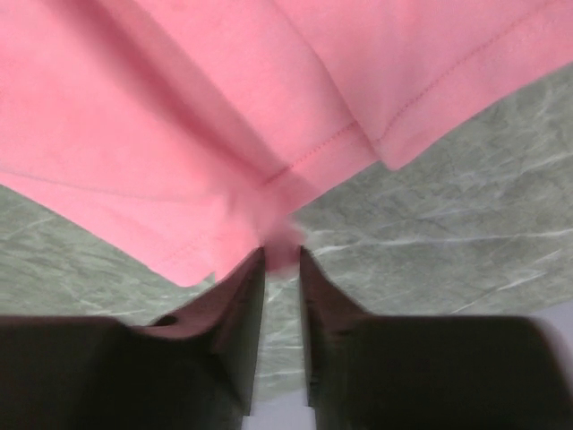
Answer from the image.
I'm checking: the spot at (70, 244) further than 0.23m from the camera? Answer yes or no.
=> no
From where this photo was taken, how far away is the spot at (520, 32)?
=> ~0.116m
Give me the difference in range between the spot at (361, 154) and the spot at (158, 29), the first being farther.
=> ~0.036m
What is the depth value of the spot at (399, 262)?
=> ~0.215m
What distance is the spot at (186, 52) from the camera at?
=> ~0.118m
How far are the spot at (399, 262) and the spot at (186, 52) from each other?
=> ~0.164m
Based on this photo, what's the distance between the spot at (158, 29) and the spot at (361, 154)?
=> ~0.088m
